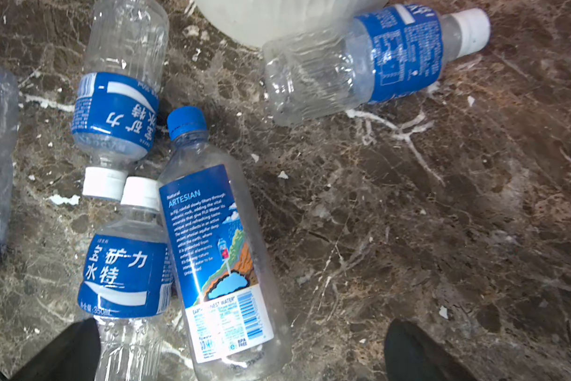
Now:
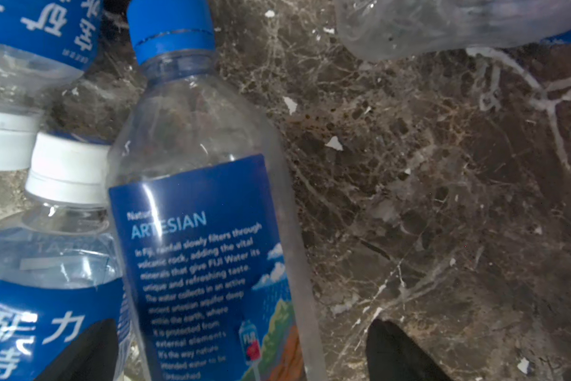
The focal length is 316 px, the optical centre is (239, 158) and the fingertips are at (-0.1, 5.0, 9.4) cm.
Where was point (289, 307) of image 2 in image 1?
[242, 232]
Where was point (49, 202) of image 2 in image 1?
[132, 206]
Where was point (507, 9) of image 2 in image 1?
[322, 92]
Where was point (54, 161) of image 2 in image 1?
[134, 187]
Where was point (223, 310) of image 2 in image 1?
[210, 234]
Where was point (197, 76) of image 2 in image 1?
[198, 142]
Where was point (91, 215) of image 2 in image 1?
[151, 215]
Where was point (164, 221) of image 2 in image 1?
[182, 196]
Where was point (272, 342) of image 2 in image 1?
[234, 250]
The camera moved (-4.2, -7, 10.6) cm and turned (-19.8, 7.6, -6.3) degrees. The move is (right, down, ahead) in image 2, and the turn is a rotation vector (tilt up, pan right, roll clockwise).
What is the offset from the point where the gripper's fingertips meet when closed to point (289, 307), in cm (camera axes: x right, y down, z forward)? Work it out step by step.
Match in image 1: (242, 232)
Lens distortion: small
Without the rotation = (242, 232) rotated by (19.8, -7.6, 6.3) degrees = (198, 119)
Shift in y = 119 - 307 = -188 px
Pixels from centre = 119 - 158 = -39 px
Depth = (focal length * move down - pixels from centre * move ahead) / shift = (316 * (-7) - (-39) * 10.6) / (-188) = (-2212 - (-413.4)) / (-188) = -1798.6 / (-188) = 9.6 cm
Right of the camera: about 1.5 cm
Down from the camera: about 4.2 cm
Offset = (right, down, depth) - fingertips = (1.5, 4.2, 9.6) - (-0.1, 5.0, 9.4) = (1.6, -0.8, 0.2) cm
Between the fingers? yes
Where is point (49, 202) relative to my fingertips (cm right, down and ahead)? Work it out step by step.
Match in image 1: (132, 206)
Lens distortion: small
Without the rotation = (132, 206) rotated by (19.8, -7.6, 6.3) degrees = (82, 80)
Shift in y = 80 - 202 = -122 px
Pixels from centre = 80 - 158 = -78 px
Depth = (focal length * move down - pixels from centre * move ahead) / shift = (316 * (-7) - (-78) * 10.6) / (-122) = (-2212 - (-826.8)) / (-122) = -1385.2 / (-122) = 11.4 cm
Right of the camera = (x - centre x) * depth / focal length = (49 - 239) * 11.4 / 316 = -6.9 cm
Down from the camera = (y - centre y) * depth / focal length = (202 - 158) * 11.4 / 316 = 1.6 cm
Offset = (right, down, depth) - fingertips = (-6.9, 1.6, 11.4) - (-0.1, 5.0, 9.4) = (-6.8, -3.4, 2.0) cm
Between the fingers? no
